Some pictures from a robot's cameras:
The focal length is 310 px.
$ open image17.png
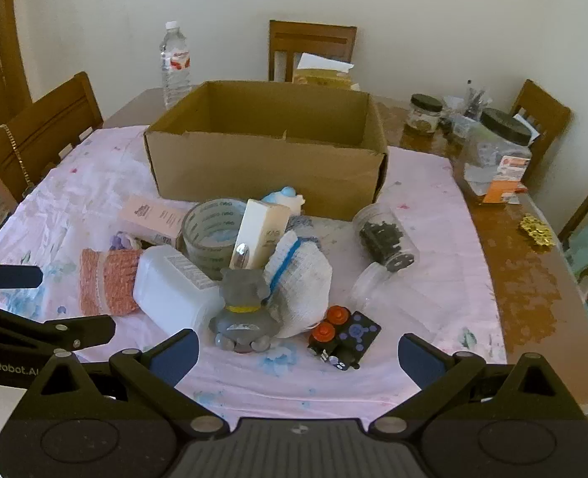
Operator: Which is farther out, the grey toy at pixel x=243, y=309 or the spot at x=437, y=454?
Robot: The grey toy at pixel x=243, y=309.
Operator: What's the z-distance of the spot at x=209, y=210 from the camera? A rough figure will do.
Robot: 14 inches.
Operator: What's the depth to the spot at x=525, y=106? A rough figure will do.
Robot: 43 inches.
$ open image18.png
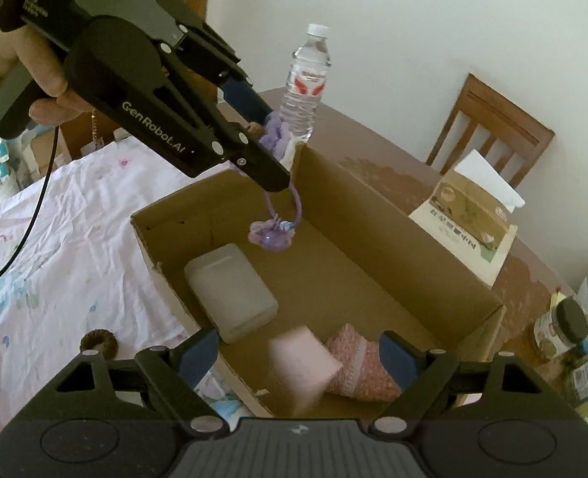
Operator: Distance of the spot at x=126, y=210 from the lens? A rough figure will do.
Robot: 15 inches.
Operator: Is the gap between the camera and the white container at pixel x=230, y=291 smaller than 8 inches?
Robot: No.
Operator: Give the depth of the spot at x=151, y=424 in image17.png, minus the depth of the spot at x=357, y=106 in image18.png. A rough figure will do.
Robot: -51 inches.
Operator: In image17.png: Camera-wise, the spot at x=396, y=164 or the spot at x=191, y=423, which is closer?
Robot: The spot at x=191, y=423.
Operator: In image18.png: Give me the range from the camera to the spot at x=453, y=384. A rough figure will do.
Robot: 3 inches.
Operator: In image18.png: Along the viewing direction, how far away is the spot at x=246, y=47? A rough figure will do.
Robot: 64 inches.
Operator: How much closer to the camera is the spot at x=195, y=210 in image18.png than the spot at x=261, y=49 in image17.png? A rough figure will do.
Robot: 39 inches.
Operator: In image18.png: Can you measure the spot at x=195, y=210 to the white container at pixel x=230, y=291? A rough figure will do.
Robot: 3 inches.
